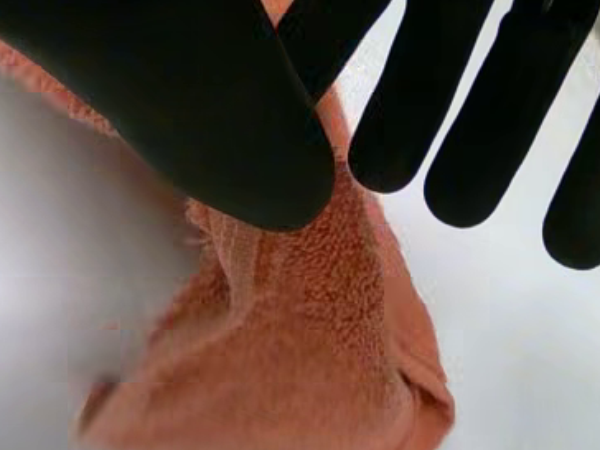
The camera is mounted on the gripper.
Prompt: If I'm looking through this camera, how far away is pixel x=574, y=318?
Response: 427 millimetres

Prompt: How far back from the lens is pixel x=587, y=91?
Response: 604 millimetres

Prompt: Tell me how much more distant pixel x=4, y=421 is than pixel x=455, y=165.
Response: 94 millimetres

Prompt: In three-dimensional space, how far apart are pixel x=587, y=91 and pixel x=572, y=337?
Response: 293 millimetres

